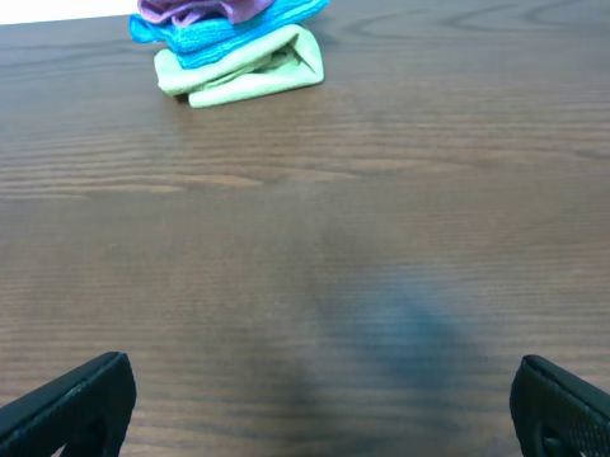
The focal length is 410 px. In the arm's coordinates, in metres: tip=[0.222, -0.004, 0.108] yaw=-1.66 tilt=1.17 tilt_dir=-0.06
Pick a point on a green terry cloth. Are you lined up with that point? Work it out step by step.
Green terry cloth: at (273, 65)
Going straight down, the gripper lands: below the picture
Gap right in the picture ≈ -0.049 m
Gap up in the picture ≈ 0.337 m
Picture right, in the arm's axes = (cos(yaw), sin(yaw)) = (cos(-1.66), sin(-1.66)) = (-0.089, -0.996)
Picture up, in the arm's axes = (-sin(yaw), cos(yaw)) = (0.996, -0.089)
Move = gap right · picture right + gap up · picture up = -0.049 · (-0.089, -0.996) + 0.337 · (0.996, -0.089) = (0.340, 0.019) m
Target = tip + move = (0.222, -0.004) + (0.340, 0.019) = (0.562, 0.015) m
Length of the move = √(0.340² + 0.019²) = 0.341 m
Lined up (within 0.02 m)? 0.341 ≥ 0.02, so no
